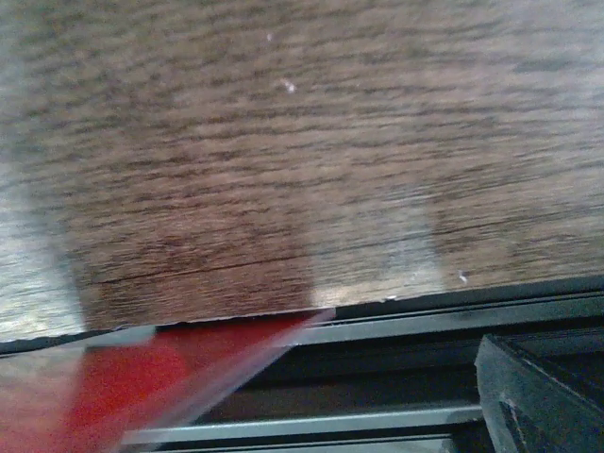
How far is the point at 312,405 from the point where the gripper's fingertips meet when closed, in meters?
0.021

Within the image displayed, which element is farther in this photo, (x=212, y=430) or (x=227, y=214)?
(x=212, y=430)

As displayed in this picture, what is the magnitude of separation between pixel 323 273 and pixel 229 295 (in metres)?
0.020

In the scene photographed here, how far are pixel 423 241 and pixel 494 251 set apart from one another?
0.046 ft

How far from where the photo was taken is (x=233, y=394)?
11.3cm

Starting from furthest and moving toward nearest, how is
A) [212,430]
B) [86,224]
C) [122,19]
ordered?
[212,430] → [86,224] → [122,19]

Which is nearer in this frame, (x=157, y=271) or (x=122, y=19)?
(x=122, y=19)

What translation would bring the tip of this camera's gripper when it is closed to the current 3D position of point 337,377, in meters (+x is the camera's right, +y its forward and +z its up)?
(0.010, 0.016, -0.011)

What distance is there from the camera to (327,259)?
69 mm

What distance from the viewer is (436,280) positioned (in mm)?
72

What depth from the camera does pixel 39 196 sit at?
6.2 cm

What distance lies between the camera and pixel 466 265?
0.229 feet

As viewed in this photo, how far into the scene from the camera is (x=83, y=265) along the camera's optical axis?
0.072 metres

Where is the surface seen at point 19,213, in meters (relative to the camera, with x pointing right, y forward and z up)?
(-0.049, 0.064, 0.002)

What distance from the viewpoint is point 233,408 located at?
11.1 centimetres

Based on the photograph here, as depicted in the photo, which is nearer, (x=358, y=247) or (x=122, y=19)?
(x=122, y=19)

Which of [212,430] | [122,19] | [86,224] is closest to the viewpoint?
[122,19]

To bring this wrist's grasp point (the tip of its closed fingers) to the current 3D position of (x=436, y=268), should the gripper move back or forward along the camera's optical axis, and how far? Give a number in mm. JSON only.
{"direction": "back", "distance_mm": 25}

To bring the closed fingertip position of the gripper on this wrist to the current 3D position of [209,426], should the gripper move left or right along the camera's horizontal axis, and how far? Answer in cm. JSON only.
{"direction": "left", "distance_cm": 2.9}

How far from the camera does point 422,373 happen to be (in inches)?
4.20

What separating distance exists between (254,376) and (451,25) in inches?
4.17

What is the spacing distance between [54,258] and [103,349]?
3.0 cm

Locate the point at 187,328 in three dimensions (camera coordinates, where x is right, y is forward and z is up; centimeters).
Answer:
(-2.8, 9.0, -2.5)

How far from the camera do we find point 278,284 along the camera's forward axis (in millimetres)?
74

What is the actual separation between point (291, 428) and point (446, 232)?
0.079 m

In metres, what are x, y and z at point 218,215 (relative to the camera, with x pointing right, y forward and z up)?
(-0.014, 0.064, 0.002)

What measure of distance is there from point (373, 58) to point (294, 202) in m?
0.025
